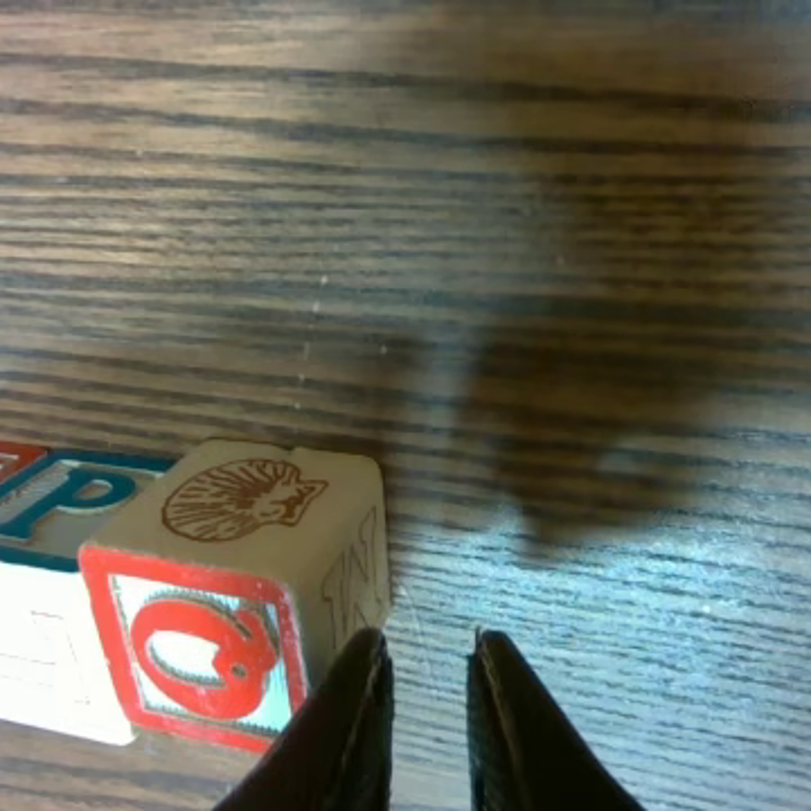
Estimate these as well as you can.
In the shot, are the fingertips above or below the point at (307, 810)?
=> above
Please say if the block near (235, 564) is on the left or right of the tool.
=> left
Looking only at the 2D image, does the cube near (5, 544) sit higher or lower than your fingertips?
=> higher
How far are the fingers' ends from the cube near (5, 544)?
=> about 60 millimetres
